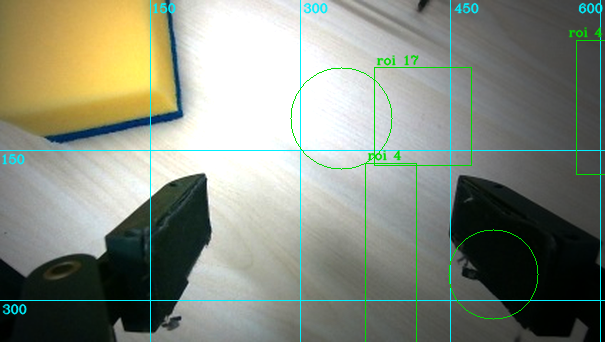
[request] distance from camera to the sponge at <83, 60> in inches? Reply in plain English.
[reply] Around 5.2 inches.
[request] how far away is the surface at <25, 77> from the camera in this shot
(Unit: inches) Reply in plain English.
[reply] About 5.1 inches.
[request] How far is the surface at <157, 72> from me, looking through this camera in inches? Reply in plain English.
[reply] About 5.3 inches from the camera.
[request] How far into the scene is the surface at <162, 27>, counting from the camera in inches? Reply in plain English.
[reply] Depth: 6.1 inches.
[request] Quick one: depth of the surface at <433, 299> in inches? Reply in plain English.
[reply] 5.7 inches.
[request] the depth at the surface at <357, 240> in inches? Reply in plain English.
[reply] It's 5.9 inches away.
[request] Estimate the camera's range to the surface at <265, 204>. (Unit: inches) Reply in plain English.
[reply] Looks like 6.1 inches.
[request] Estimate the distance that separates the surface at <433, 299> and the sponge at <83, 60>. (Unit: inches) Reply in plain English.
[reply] ~7.4 inches
